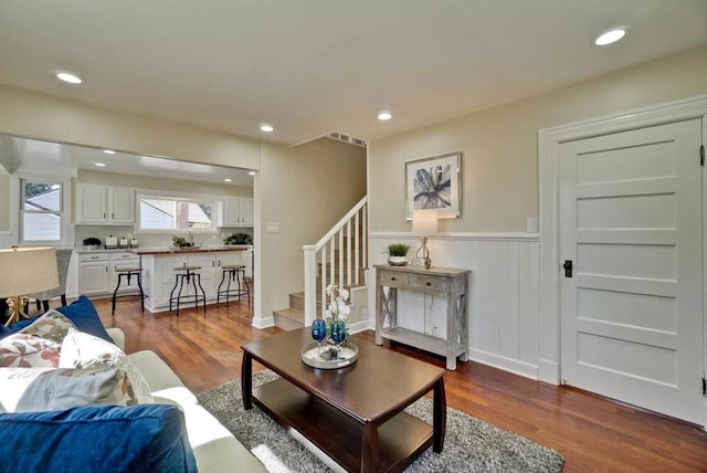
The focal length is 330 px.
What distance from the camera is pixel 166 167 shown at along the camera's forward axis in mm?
5922

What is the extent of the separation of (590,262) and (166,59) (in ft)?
10.9

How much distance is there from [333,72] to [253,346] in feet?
6.44

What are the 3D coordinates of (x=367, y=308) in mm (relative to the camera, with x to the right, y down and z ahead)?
(173, 908, 4156)

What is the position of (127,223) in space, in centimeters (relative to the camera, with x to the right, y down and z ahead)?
(-436, -25, 639)

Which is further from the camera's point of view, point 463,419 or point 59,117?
point 59,117

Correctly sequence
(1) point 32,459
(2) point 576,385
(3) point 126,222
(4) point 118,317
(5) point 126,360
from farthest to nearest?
(3) point 126,222 > (4) point 118,317 > (2) point 576,385 > (5) point 126,360 > (1) point 32,459

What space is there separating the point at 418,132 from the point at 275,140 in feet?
5.93

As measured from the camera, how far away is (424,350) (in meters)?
3.30

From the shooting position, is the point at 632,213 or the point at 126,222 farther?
the point at 126,222

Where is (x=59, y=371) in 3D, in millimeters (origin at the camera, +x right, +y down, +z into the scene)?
(-761, 350, 856)

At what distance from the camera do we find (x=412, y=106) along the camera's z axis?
2988 millimetres

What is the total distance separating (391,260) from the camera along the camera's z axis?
3424 millimetres

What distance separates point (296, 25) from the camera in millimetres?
1853

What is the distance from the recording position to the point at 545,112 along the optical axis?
105 inches

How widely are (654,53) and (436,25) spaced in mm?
1492

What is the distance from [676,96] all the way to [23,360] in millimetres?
3591

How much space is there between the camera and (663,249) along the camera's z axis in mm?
2195

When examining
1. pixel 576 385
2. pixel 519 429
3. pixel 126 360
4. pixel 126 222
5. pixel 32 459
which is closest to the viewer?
pixel 32 459

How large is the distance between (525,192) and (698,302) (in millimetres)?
1278

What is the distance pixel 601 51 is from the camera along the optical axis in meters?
2.09

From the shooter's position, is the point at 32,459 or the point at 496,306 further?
the point at 496,306

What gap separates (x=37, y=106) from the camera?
8.82 feet
